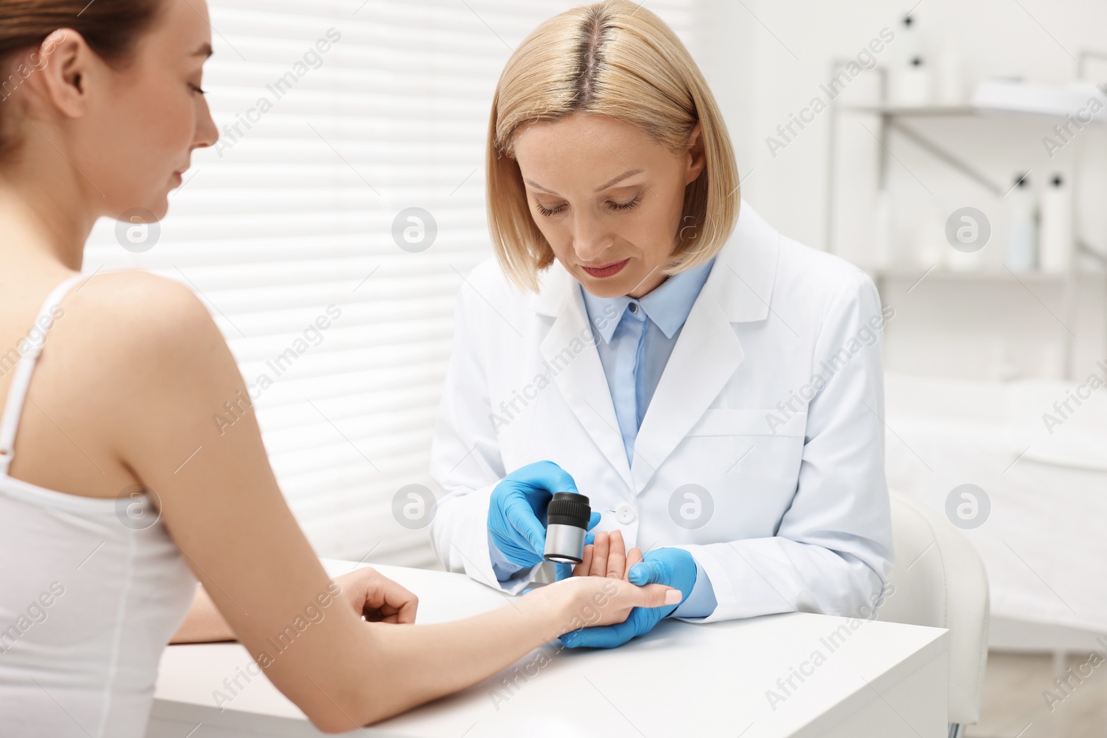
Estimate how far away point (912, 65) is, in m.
3.143
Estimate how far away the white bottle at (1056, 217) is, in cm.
290.2
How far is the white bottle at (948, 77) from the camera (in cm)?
309.2
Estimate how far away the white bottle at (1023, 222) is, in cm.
296.1
